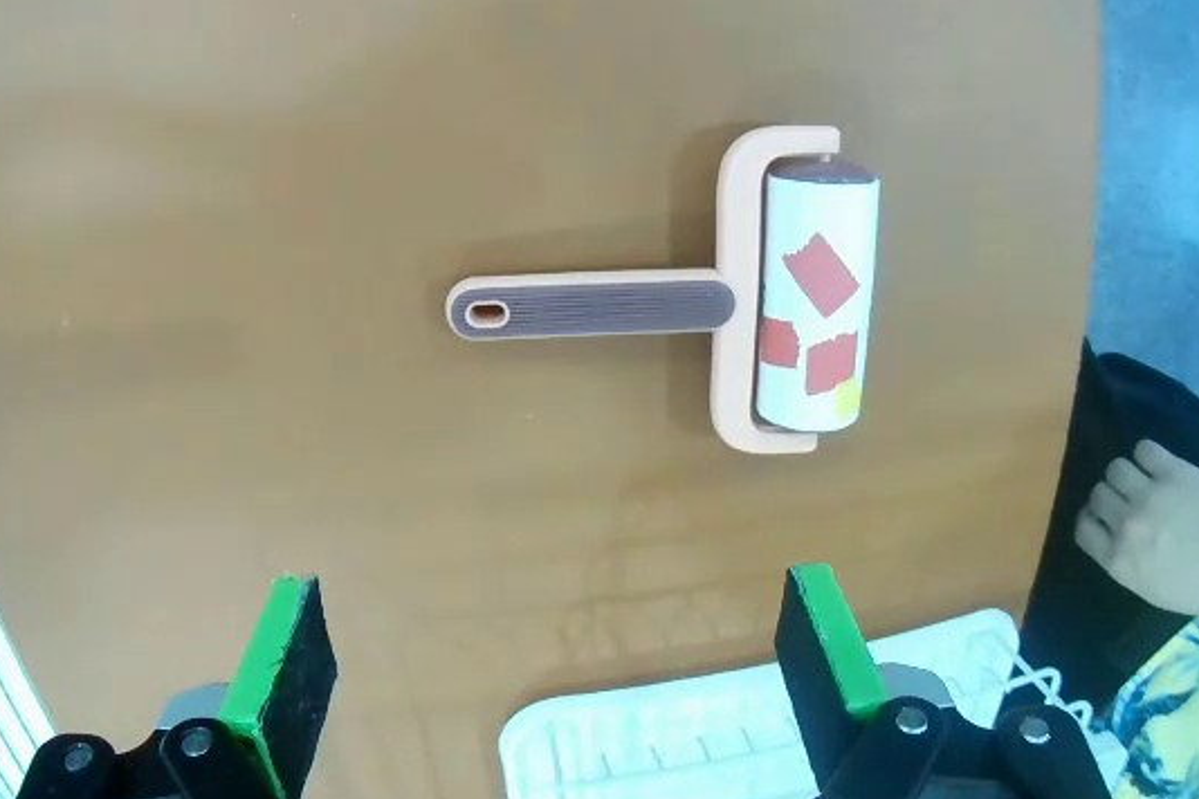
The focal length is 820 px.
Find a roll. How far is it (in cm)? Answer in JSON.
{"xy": [820, 205], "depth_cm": 29.8}
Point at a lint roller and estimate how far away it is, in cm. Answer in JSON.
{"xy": [784, 297], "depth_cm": 31.3}
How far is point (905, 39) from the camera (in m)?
0.310
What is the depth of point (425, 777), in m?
0.421
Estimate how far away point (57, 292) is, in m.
0.310
